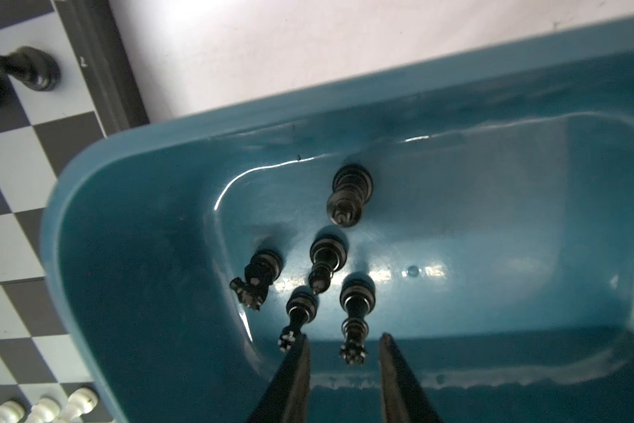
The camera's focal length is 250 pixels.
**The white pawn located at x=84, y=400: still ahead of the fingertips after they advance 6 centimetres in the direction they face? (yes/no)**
no

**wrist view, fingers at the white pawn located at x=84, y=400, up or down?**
down

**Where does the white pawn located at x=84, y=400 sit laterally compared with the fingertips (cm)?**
16.5 centimetres to the left

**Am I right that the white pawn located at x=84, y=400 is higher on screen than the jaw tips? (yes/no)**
no

